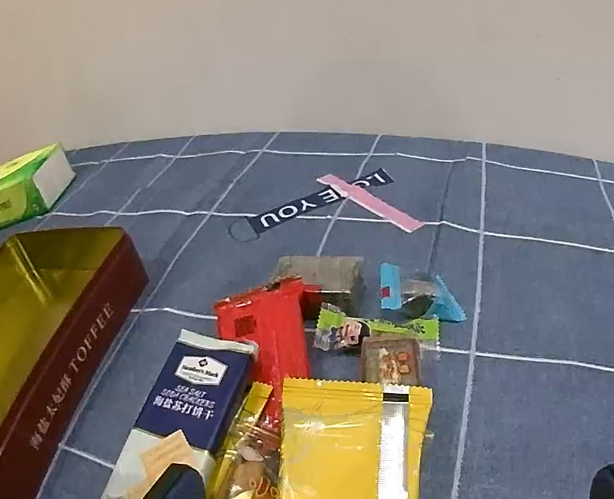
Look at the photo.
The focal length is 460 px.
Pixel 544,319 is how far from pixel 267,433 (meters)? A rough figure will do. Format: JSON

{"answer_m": 0.19}

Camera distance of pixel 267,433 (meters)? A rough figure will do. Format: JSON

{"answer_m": 0.22}

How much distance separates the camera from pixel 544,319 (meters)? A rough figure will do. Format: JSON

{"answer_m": 0.28}

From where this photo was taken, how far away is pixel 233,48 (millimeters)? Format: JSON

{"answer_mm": 525}

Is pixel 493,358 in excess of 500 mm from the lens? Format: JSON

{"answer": false}

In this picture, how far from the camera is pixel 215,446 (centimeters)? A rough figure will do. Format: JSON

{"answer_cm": 21}

